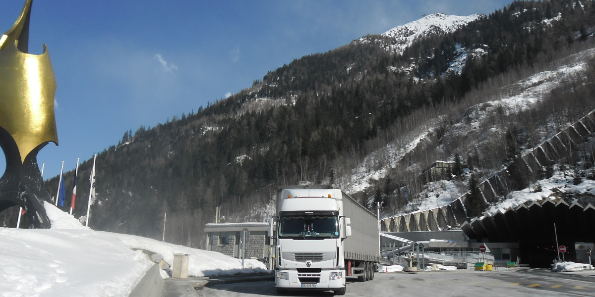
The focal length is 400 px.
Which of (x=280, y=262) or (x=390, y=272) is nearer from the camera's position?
(x=280, y=262)

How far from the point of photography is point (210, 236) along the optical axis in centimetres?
4281

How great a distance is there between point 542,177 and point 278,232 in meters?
69.8

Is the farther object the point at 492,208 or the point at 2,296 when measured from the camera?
the point at 492,208

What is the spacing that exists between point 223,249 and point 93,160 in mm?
15873

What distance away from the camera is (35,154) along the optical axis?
24516 mm

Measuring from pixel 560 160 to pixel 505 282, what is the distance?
64.3 metres

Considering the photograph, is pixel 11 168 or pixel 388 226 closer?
pixel 11 168

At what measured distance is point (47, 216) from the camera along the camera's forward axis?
81.1 feet

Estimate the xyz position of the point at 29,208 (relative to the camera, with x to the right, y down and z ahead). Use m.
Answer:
(-16.09, 3.62, 24.30)

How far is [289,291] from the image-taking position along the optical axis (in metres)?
13.5

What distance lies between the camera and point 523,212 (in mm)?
44375

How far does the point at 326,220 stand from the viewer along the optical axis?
1276cm

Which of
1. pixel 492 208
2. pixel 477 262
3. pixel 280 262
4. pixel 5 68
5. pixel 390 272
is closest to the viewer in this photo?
pixel 280 262

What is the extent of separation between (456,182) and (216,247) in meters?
52.7

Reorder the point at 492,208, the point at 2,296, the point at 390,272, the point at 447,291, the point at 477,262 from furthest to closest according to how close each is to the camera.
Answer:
the point at 492,208, the point at 477,262, the point at 390,272, the point at 447,291, the point at 2,296

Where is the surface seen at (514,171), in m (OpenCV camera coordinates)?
(38.82, 4.03, 72.12)

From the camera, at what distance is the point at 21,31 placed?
82.8ft

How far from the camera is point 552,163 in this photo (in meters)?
71.3

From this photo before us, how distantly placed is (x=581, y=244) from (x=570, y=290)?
108ft

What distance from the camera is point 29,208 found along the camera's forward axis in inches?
957

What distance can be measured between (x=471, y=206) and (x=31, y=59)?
203 ft

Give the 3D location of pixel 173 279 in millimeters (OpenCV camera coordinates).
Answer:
(-5280, 5575, 17172)
